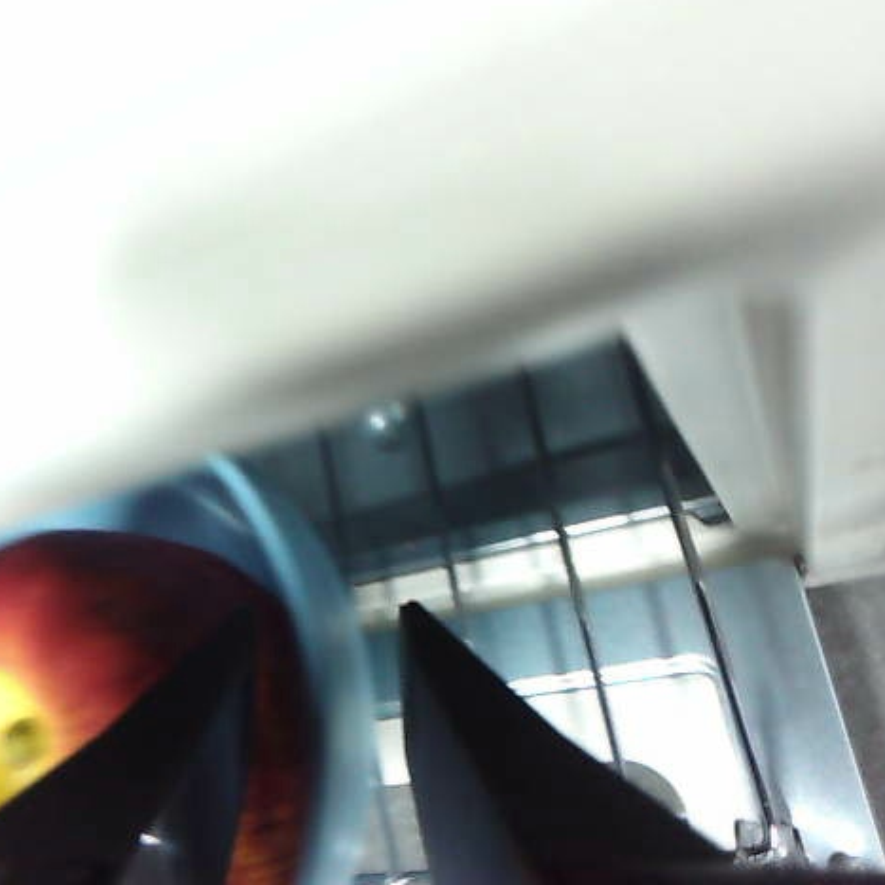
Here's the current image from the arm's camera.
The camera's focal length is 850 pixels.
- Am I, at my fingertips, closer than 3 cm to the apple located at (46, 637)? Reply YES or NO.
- NO.
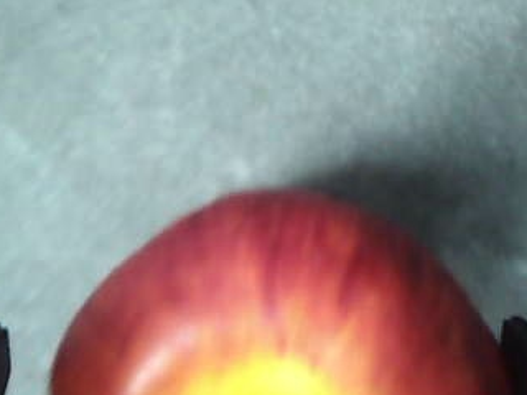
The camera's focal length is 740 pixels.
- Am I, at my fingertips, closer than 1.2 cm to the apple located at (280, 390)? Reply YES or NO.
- NO.
